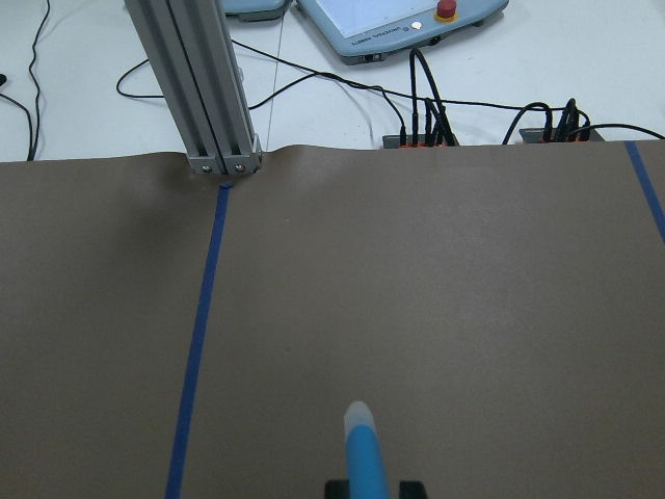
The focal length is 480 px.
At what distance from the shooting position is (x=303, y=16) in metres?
0.82

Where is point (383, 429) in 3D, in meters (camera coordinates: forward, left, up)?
(0.345, -0.037, -0.131)

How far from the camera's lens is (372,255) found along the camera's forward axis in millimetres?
427

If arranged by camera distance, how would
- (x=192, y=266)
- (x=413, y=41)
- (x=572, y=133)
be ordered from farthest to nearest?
(x=413, y=41) > (x=572, y=133) > (x=192, y=266)

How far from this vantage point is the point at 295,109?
2.284ft

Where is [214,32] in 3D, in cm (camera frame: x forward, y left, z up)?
(37.9, 9.3, 17.0)

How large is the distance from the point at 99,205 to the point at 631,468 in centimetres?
49.9

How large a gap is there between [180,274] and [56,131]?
17.05 inches

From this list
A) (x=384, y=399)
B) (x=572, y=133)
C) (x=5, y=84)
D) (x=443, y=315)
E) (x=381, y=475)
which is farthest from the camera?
(x=5, y=84)

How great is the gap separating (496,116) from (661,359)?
39.8 centimetres

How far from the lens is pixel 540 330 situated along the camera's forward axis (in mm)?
379

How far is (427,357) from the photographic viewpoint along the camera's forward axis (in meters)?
0.37

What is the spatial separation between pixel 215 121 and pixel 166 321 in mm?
184

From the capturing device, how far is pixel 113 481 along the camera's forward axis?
0.34 metres

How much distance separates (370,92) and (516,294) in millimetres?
421

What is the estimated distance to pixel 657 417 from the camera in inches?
13.32

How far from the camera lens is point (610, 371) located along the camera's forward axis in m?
0.36

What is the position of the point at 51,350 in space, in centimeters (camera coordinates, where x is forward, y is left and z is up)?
(39.5, 23.2, -8.5)

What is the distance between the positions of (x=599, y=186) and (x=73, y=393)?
1.614 feet

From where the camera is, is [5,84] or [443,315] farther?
[5,84]

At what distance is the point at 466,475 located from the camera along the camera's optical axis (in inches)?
12.82

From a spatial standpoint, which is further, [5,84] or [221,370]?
[5,84]

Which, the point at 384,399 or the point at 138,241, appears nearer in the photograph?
the point at 384,399
